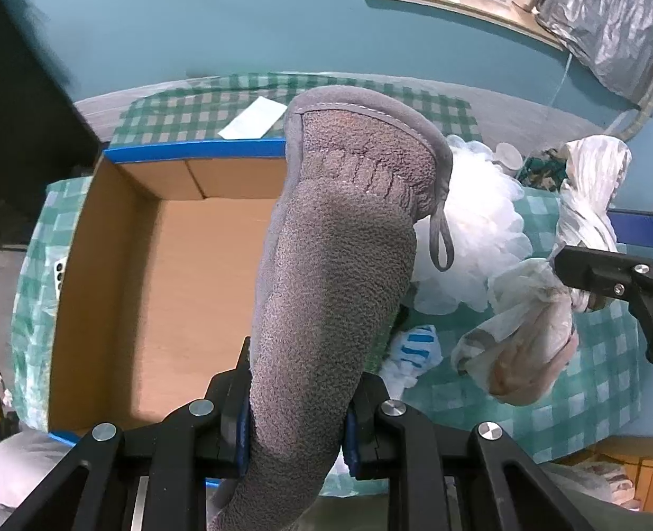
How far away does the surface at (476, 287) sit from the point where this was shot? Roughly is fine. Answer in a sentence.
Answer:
Along the camera's viewing axis, the surface at (476, 287) is 0.29 meters out.
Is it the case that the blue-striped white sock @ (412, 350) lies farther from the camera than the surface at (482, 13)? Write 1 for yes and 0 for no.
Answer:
0
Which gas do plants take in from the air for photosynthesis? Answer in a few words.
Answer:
Carbon dioxide
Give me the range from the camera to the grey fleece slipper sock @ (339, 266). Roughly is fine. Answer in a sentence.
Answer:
The grey fleece slipper sock @ (339, 266) is at a depth of 0.08 meters.
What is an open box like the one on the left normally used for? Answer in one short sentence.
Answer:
It is used for storing or carrying things.
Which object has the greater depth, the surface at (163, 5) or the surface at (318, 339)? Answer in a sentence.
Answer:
As for the surface at (163, 5) and the surface at (318, 339), the farther away is the surface at (163, 5).
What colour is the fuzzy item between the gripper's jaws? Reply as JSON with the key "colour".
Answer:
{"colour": "grey"}
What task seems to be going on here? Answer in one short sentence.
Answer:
The gripper seems to be picking up a soft fabric item, perhaps to move it into or out of the box.
